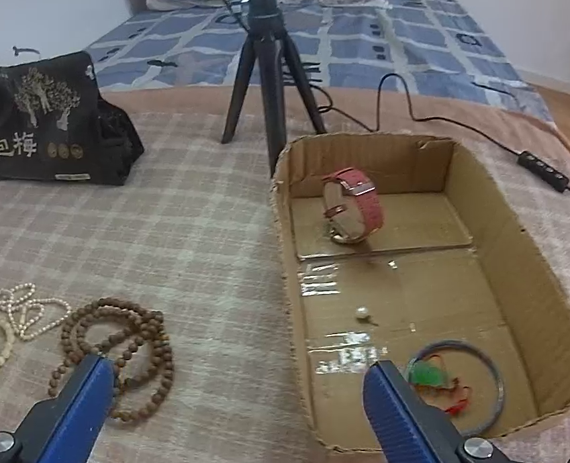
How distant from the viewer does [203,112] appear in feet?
1.700

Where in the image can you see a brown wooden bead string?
(123, 348)

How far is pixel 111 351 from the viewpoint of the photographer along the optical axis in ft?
0.883

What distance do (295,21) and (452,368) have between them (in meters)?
0.870

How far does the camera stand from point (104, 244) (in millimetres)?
347

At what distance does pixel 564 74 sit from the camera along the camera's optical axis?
1390 millimetres

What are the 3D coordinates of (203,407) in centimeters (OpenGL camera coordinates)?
(-5.0, -11.1, -24.1)

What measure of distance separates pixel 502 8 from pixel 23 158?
1.669 m

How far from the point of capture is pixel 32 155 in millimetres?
404

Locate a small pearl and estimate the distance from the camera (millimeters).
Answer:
(362, 315), 287 millimeters

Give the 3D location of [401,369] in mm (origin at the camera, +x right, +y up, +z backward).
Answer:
(78, -89, -253)

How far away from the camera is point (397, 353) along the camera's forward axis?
26.2 cm

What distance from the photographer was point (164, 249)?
0.342m

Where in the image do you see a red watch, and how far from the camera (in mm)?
(355,204), 298 mm

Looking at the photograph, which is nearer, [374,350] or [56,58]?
[374,350]

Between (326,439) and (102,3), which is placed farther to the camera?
(102,3)

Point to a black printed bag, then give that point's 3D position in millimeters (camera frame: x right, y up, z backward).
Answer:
(36, 127), at (-270, 120, -387)

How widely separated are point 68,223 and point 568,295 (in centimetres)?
47.1

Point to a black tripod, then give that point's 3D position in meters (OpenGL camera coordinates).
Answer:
(264, 53), at (-0.014, 0.157, -0.340)

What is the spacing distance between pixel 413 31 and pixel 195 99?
60.7 cm

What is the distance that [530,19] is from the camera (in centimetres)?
128.4

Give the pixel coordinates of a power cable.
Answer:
(540, 167)
